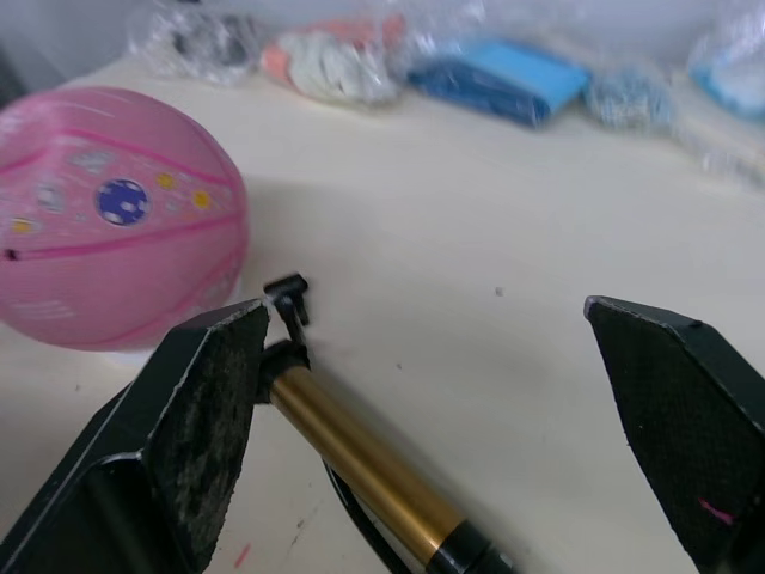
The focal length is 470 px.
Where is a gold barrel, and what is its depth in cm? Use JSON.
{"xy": [418, 514], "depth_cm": 22.0}
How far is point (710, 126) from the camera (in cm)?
48.5
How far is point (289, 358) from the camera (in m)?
0.299
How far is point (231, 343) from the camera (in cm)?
8.0
